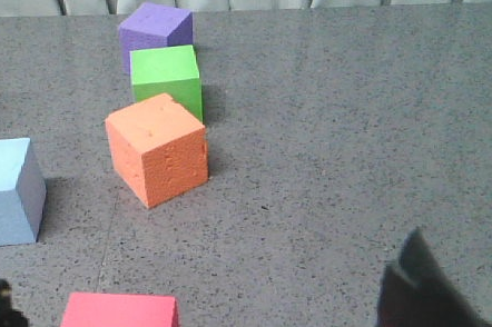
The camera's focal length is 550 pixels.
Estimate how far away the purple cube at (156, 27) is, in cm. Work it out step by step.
Actual size ≈ 8.3 cm
Opposite edges: (120, 45), (190, 12)
Size in the image = sqrt((190 - 120)^2 + (45 - 12)^2) = 77 px
Distance from the camera = focal length * actual size / size in the image = 550 * 8.3 / 77 = 59.3 cm
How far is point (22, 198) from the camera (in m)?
0.409
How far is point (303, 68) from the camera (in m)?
0.602
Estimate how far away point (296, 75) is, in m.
0.593
